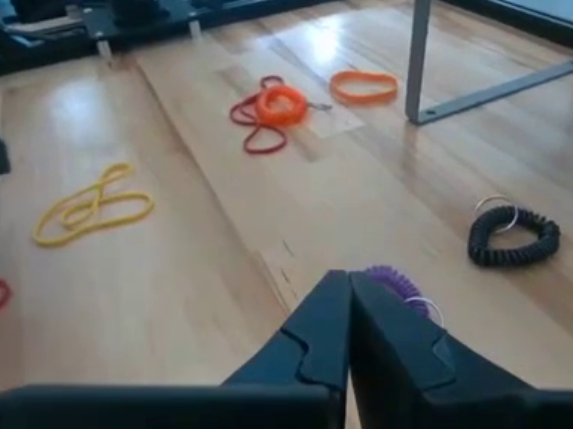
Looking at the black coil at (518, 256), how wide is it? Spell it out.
Five centimetres.

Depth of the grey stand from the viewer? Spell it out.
Thirty-eight centimetres.

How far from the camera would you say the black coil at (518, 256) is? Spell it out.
Twenty-five centimetres.

